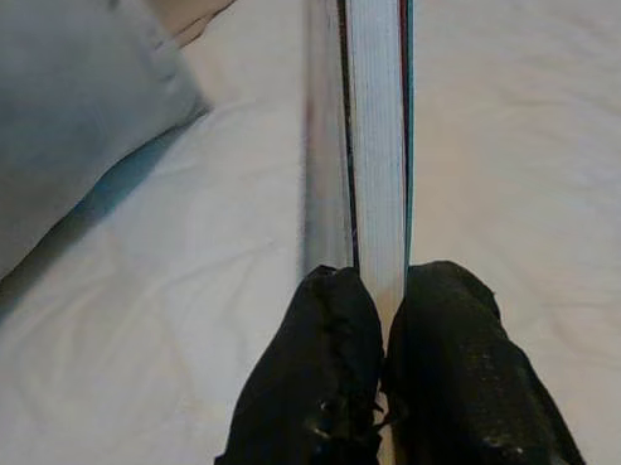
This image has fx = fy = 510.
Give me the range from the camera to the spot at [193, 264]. approx. 0.378 m
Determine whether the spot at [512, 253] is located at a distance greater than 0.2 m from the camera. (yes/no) yes
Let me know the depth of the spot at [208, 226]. approx. 0.408 m
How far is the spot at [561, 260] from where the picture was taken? approx. 0.369 m
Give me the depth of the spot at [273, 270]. approx. 0.371 m
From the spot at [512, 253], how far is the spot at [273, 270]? approx. 0.177 m
